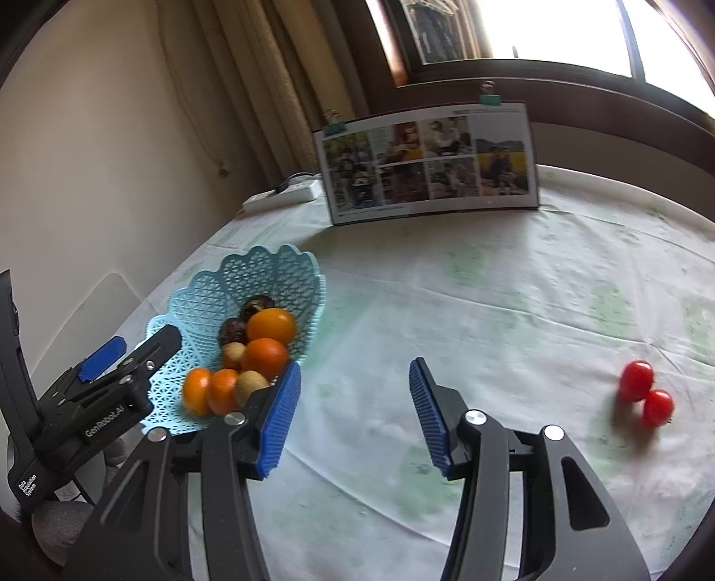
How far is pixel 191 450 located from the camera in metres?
0.062

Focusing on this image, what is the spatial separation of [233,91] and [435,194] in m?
0.792

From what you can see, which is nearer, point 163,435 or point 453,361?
point 163,435

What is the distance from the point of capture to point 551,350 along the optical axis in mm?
162

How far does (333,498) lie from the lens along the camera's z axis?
5.38 inches

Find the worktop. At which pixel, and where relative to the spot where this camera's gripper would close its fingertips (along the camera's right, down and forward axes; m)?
[491, 313], offset (0.110, -0.022, 0.076)

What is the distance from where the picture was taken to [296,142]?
72.2cm

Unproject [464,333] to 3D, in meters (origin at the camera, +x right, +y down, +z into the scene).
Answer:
(0.084, 0.029, 0.200)

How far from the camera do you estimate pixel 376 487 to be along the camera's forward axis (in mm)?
136

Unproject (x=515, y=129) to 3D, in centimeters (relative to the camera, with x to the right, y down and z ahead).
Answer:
(20.1, -20.8, 25.5)

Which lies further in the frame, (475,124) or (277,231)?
(277,231)

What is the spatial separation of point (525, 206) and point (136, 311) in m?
0.681

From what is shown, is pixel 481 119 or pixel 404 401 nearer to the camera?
pixel 404 401

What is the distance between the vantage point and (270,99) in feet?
2.158

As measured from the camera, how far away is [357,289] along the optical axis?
0.904 ft

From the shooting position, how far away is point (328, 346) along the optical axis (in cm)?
23.1

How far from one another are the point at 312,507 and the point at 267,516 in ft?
0.113

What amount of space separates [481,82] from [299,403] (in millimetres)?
768

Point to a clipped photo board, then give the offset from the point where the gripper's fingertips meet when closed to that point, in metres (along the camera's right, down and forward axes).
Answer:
(428, 162), offset (0.093, -0.206, 0.185)
